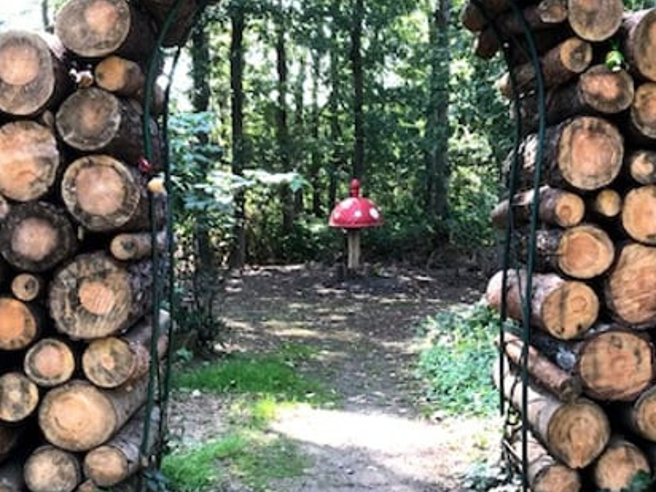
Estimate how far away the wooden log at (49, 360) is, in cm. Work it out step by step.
Opposite edges: (22, 362), (76, 362)
Real size ≈ 22.9 cm
Size in pixels = 76 − 22 = 54 px
Focal length ≈ 770 px
Depth = focal length × real size ÷ size in pixels = 770 × 22.9 ÷ 54 = 326.5 cm
